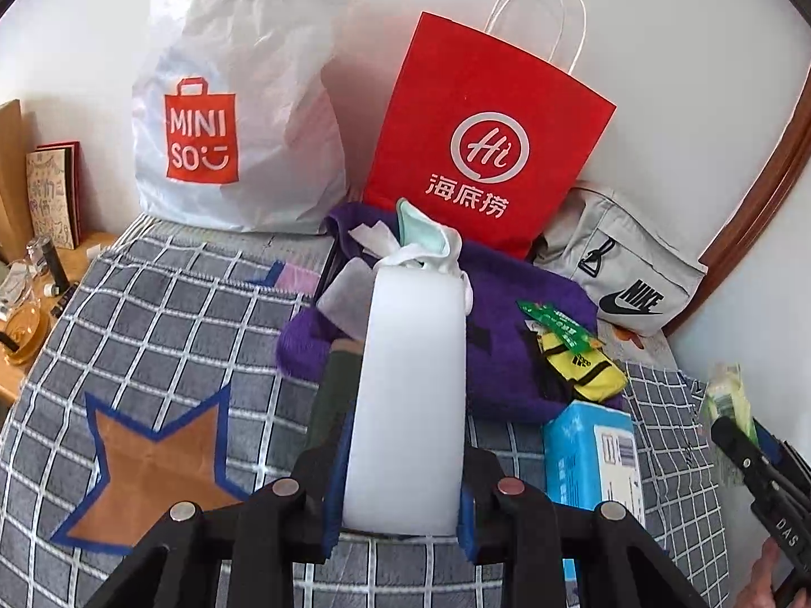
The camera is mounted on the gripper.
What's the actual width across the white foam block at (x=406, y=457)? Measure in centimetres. The real width of the white foam block at (x=406, y=457) is roughly 2.9 cm.
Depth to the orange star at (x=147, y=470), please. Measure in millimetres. Seen from the camera, the orange star at (x=147, y=470) lies at a depth of 183 mm.
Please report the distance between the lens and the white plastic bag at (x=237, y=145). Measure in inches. From where the picture was taken, the white plastic bag at (x=237, y=145) is about 9.4 in away.
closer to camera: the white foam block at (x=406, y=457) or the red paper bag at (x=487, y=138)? In the comparison between the white foam block at (x=406, y=457) and the red paper bag at (x=487, y=138), the closer to the camera is the white foam block.
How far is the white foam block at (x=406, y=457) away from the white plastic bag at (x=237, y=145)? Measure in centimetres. From the white foam block at (x=406, y=457) to the white plastic bag at (x=237, y=145) it is 27.9 cm.
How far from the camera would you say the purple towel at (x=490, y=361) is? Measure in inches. The range from the camera to the purple towel at (x=490, y=361) is 13.4 in.
